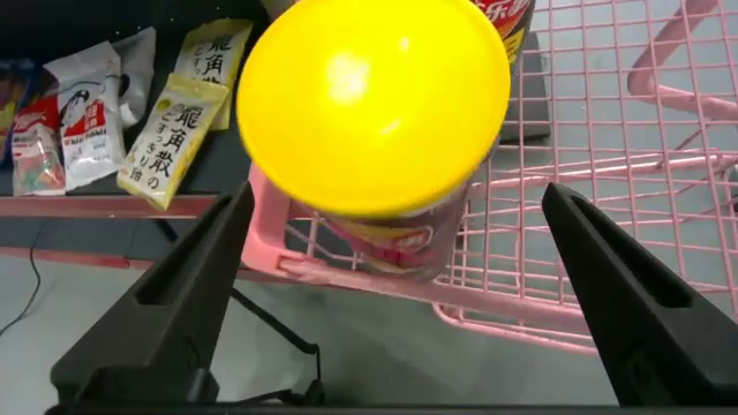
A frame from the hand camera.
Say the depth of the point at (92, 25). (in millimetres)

646

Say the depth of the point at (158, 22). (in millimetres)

616

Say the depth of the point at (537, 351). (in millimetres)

773

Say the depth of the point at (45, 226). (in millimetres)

1264

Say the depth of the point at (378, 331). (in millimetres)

892

